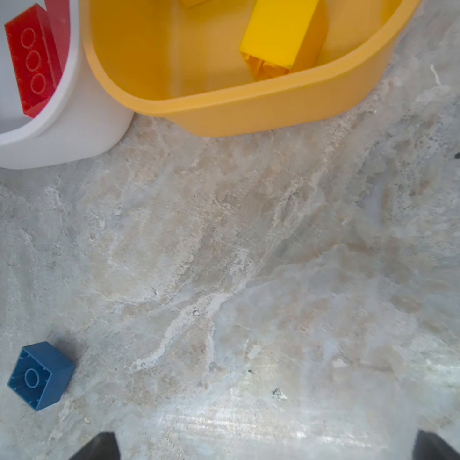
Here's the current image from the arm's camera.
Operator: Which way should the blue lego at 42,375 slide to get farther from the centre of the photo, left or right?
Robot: left
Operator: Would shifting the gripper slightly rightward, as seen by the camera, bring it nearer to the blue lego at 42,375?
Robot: no
